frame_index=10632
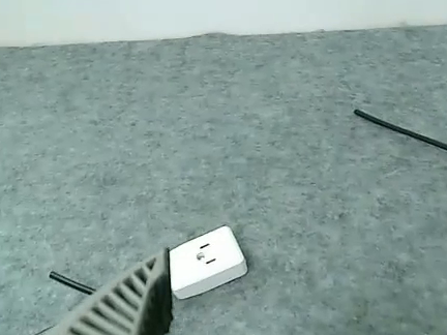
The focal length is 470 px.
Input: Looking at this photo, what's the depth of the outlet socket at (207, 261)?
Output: 28.8 centimeters
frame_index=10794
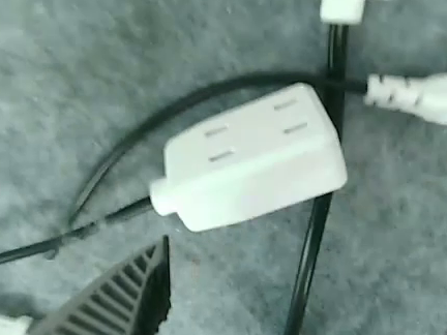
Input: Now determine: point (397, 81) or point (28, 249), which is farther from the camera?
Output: Point (28, 249)
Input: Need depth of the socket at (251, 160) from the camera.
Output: 13.5 centimeters
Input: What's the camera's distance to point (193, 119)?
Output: 15.2 centimeters
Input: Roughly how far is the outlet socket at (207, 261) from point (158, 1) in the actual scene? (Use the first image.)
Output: 28.9 centimeters
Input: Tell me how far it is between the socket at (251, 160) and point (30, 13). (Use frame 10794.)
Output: 7.9 centimeters
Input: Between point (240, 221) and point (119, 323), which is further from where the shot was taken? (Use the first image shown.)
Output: Point (240, 221)
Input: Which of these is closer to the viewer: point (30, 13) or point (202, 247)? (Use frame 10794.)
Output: Point (30, 13)
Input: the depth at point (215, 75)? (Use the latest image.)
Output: 14.8 centimeters
